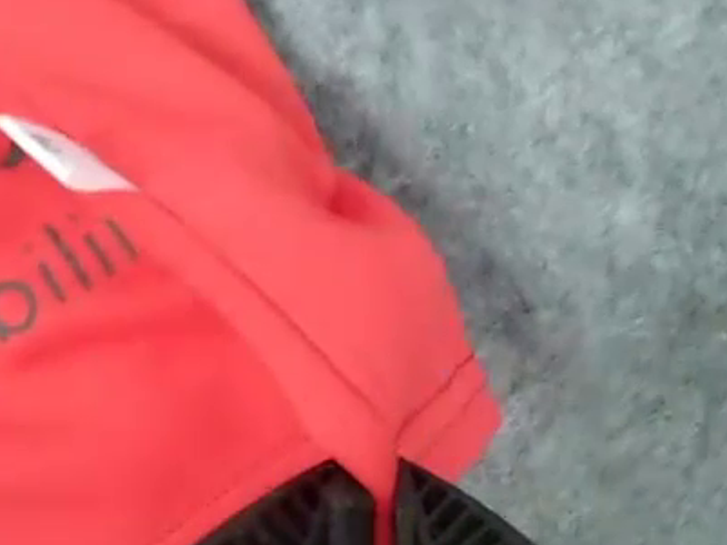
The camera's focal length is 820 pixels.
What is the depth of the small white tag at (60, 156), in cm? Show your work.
Real span ≈ 2.4 cm
Opposite edges: (5, 115), (107, 191)
Span in the image = √((107 − 5)² + (191 − 115)²) = 127 px
Depth = focal length × real span ÷ span in the image = 820 × 2.4 ÷ 127 = 15.5 cm
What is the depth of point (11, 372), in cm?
17.1
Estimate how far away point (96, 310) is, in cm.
17.4
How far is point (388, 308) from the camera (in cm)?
15.5
